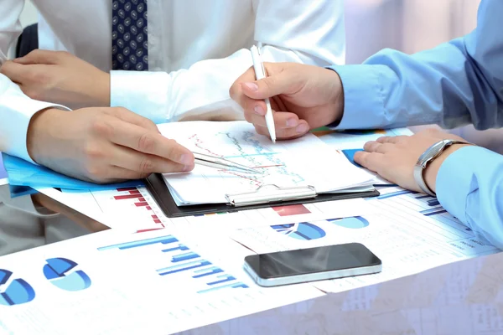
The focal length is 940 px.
Input: Estimate the actual length of the smartphone. Reply in plain English.
Output: 4.4 inches.
Input: Which is nearest the camera out of the white pen seen at column 259, row 76 and the smartphone? Reply in plain English.
Output: The closer one is the smartphone.
Input: Checking: how far is the clipboard from my camera right now? Reply in plain English.
Output: About 35.6 inches.
